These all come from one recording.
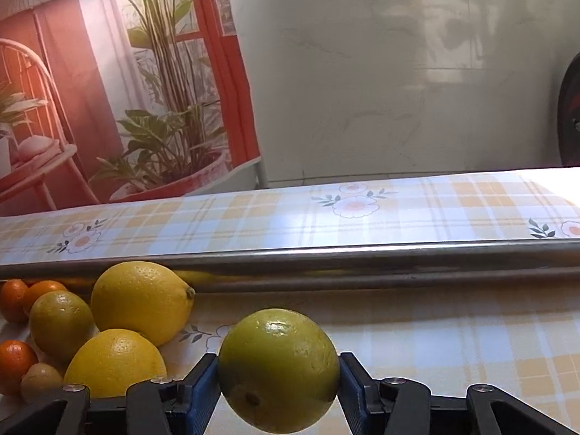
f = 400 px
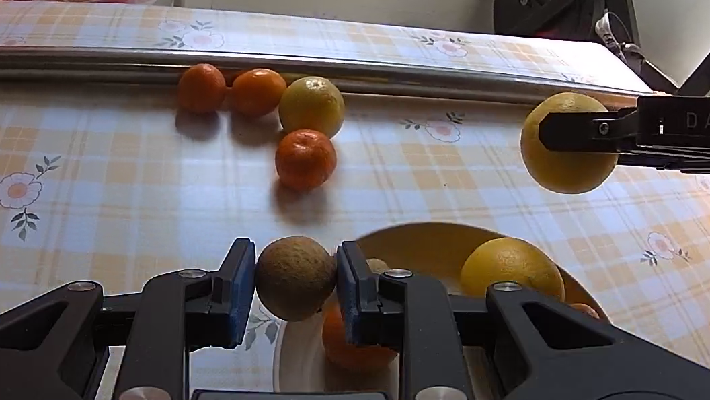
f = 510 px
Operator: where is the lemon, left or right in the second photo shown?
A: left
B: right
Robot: B
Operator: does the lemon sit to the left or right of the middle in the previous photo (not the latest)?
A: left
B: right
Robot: A
